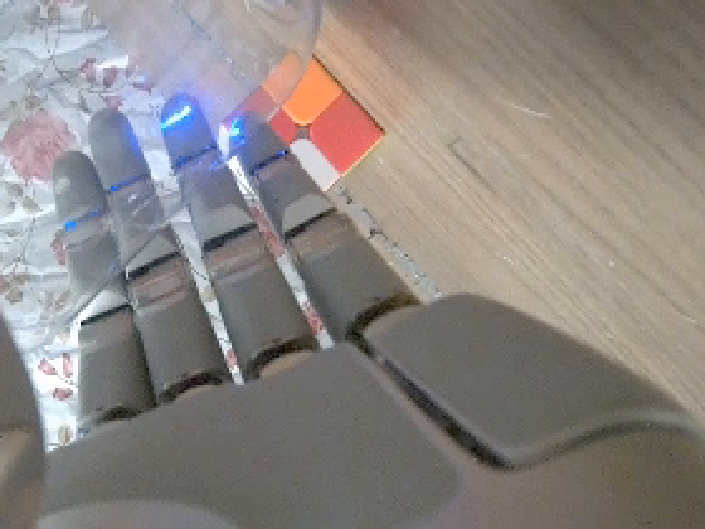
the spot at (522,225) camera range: 229 mm
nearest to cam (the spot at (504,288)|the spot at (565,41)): the spot at (565,41)
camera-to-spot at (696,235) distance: 172 mm
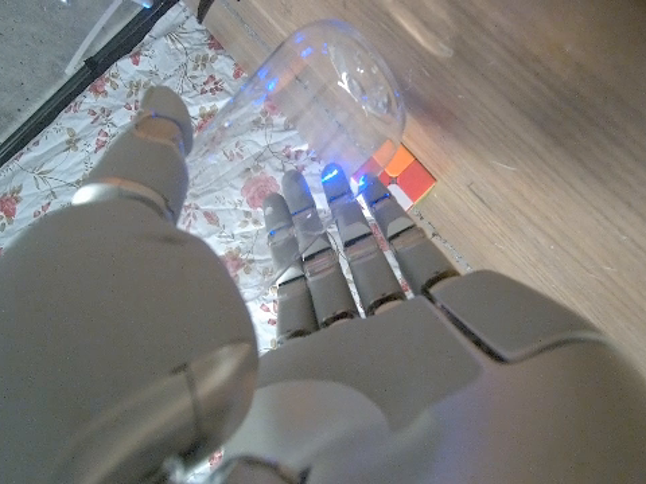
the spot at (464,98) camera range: 153 mm
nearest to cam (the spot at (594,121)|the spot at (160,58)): the spot at (594,121)
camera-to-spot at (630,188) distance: 110 mm
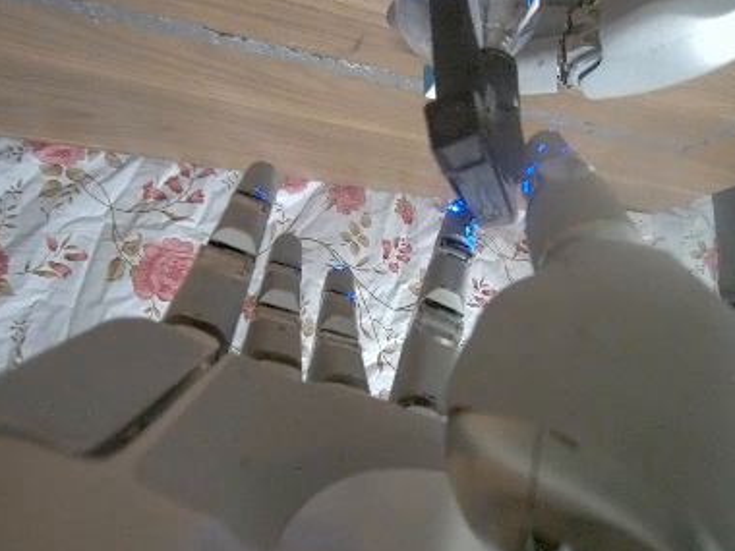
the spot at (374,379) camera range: 624 mm
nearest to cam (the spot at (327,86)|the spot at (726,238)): the spot at (327,86)
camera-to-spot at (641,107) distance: 478 mm
